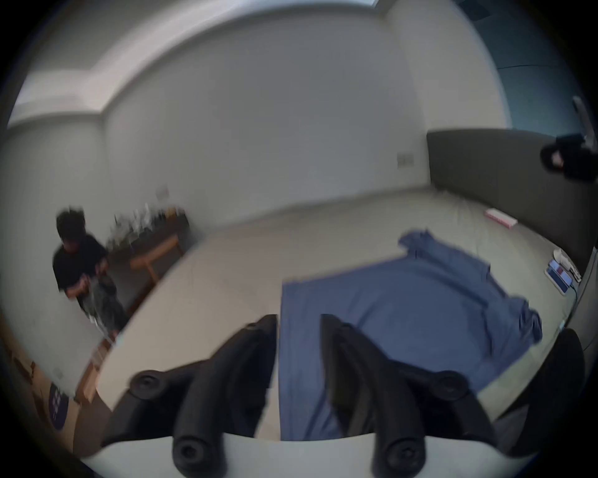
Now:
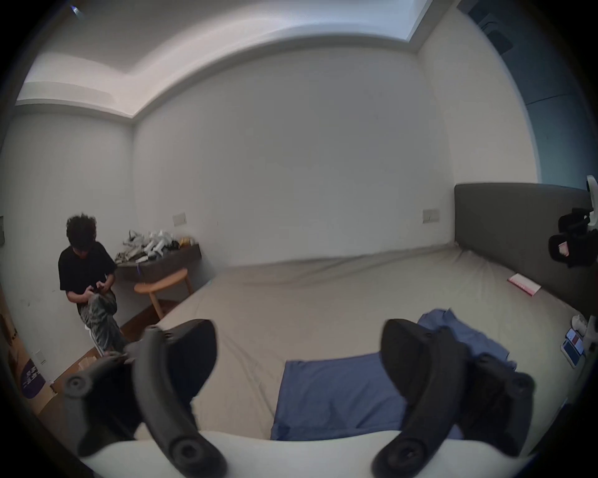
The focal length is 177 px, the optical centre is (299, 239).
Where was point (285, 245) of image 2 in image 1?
[267, 197]
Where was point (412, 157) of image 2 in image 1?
[383, 105]
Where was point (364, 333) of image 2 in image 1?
[350, 254]
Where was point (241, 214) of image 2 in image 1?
[221, 173]
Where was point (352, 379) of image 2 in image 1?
[346, 289]
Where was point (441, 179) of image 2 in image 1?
[413, 125]
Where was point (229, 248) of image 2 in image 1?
[214, 209]
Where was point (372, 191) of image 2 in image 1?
[346, 137]
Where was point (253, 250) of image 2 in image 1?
[237, 206]
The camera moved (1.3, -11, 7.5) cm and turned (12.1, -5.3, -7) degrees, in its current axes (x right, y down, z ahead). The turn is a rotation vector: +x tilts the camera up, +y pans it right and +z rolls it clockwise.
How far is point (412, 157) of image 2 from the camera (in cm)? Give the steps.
In image 1: (383, 105)
Lens distortion: too large to triangulate
Estimated depth ~ 108.8 cm
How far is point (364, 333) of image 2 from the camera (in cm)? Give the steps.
In image 1: (350, 254)
Lens distortion: too large to triangulate
Estimated depth ~ 54.0 cm
